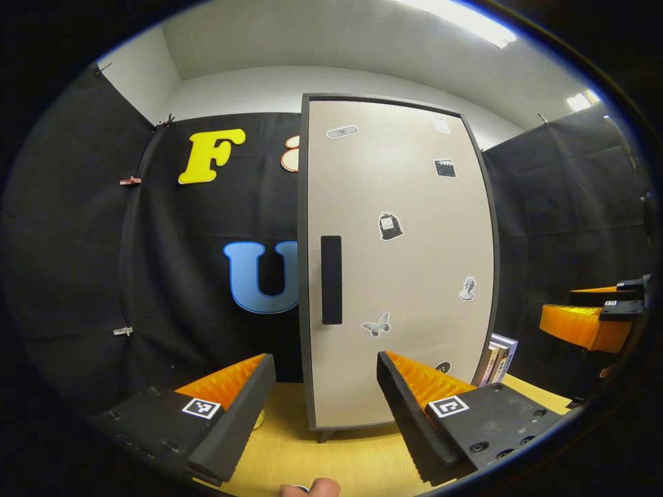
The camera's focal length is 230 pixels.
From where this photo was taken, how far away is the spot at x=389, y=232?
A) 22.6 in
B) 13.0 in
B
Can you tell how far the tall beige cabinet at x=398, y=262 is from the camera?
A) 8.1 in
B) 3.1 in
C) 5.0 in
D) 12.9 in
D
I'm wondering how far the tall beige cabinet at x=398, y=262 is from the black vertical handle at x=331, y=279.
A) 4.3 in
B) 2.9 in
A
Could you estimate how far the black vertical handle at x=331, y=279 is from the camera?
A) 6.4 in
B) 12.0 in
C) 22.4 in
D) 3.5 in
B
